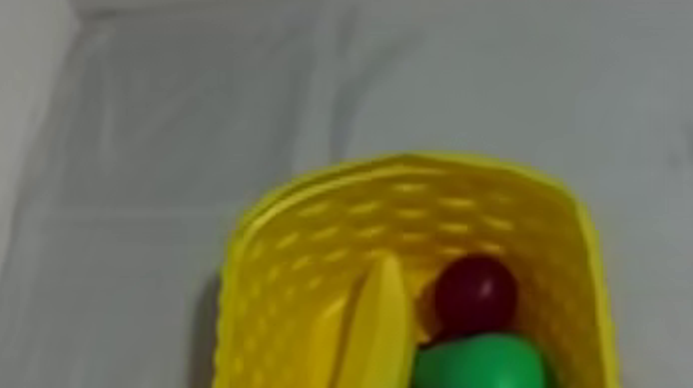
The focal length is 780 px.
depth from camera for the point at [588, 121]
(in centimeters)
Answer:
52.7cm
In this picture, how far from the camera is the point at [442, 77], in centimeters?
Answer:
57.1cm
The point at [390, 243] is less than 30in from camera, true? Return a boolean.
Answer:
true
